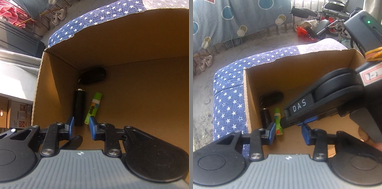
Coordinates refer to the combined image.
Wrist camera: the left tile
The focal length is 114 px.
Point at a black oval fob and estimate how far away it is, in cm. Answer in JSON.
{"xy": [92, 75], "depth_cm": 25.4}
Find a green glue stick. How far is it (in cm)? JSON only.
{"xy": [93, 108], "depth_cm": 23.1}
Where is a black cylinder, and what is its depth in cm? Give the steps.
Pixel: (79, 107)
Endpoints: (77, 126), (80, 88)
Apparent size = sqrt((80 - 77)**2 + (126 - 88)**2) = 38 px
Physical size ~ 8.2 cm
Distance from the camera = focal length * physical size / apparent size = 114 * 8.2 / 38 = 24.6 cm
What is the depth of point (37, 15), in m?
1.458
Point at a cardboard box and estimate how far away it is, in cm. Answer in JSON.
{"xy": [124, 45], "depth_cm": 16.5}
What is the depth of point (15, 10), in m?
1.286
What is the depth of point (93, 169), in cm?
4.4
